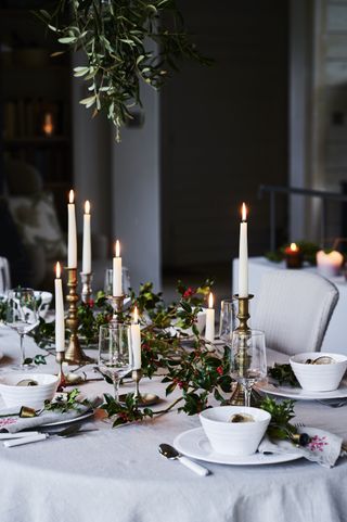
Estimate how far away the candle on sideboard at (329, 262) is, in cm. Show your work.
Edges: (316, 261), (343, 261)
True size ≈ 12.8 cm
Size in the image = 343 - 316 = 27 px
Focal length ≈ 980 px
Depth = focal length * true size / size in the image = 980 * 12.8 / 27 = 464.6 cm
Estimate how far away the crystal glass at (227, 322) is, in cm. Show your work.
Edges: (229, 300), (227, 344)
True size ≈ 10.4 cm
Size in the image = sqrt((229 - 227)^2 + (344 - 300)^2) = 44 px
Depth = focal length * true size / size in the image = 980 * 10.4 / 44 = 231.6 cm
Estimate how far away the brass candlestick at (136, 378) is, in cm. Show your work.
Edges: (133, 371), (157, 404)
True size ≈ 8.9 cm
Size in the image = sqrt((157 - 133)^2 + (404 - 371)^2) = 41 px
Depth = focal length * true size / size in the image = 980 * 8.9 / 41 = 212.7 cm
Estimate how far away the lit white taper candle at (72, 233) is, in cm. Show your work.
Edges: (72, 189), (72, 268)
True size ≈ 21.1 cm
Size in the image = 268 - 189 = 79 px
Depth = focal length * true size / size in the image = 980 * 21.1 / 79 = 261.7 cm
